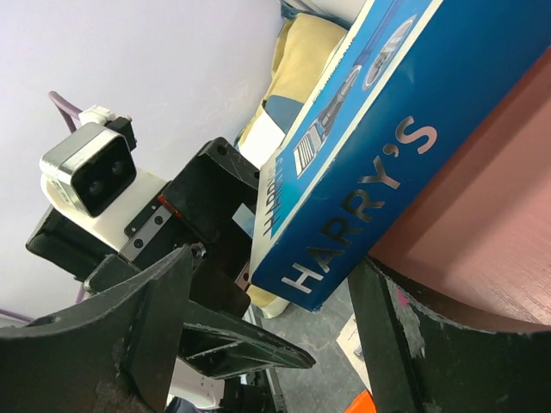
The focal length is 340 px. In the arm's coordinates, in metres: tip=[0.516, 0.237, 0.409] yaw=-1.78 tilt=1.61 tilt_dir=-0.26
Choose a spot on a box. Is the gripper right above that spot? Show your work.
Box: pixel (419, 70)
Spot straight below the gripper: (269, 254)
Gap right in the picture ≈ 0.090 m
Gap up in the picture ≈ 0.001 m
Picture right, in the arm's axes = (cos(yaw), sin(yaw)) = (cos(-1.78), sin(-1.78)) = (-0.208, -0.978)
Picture up, in the arm's axes = (-sin(yaw), cos(yaw)) = (0.978, -0.208)
Move = gap right · picture right + gap up · picture up = 0.090 · (-0.208, -0.978) + 0.001 · (0.978, -0.208) = (-0.018, -0.088) m
Target = tip + move = (0.516, 0.237) + (-0.018, -0.088) = (0.498, 0.149) m
Length of the move = √((-0.018)² + (-0.088)²) = 0.090 m
Lined up (within 0.02 m)? 0.090 ≥ 0.02, so no
